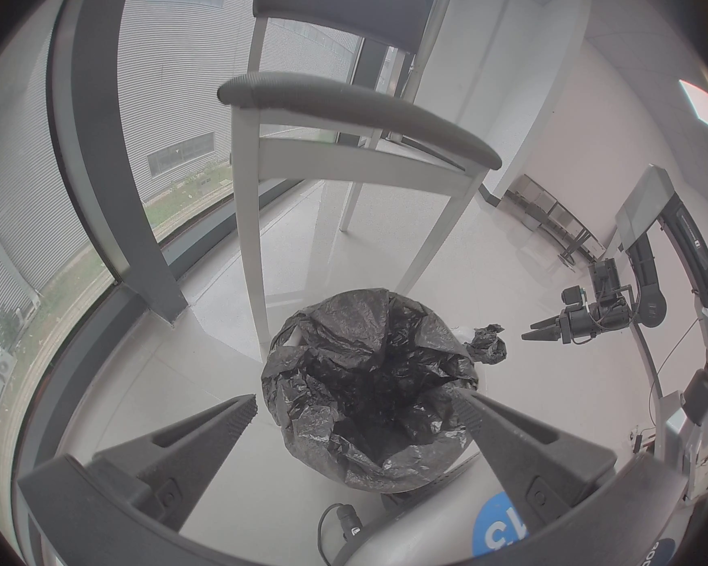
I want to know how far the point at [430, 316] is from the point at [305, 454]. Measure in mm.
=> 227 mm
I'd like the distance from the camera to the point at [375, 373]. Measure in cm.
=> 30.8 cm
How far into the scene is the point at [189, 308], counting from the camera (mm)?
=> 422 mm
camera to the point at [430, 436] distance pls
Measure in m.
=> 0.217 m
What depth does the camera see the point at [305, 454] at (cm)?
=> 14.2 cm
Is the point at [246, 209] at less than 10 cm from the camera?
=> No
